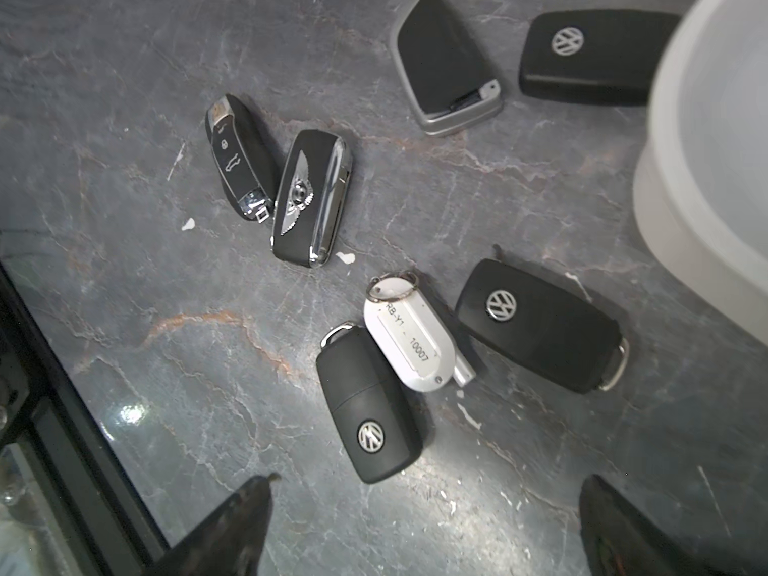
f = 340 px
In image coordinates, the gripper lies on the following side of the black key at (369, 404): right.
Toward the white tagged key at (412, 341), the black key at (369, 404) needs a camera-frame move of 1.9 centimetres right, 2.6 centimetres up and 0.2 centimetres forward.
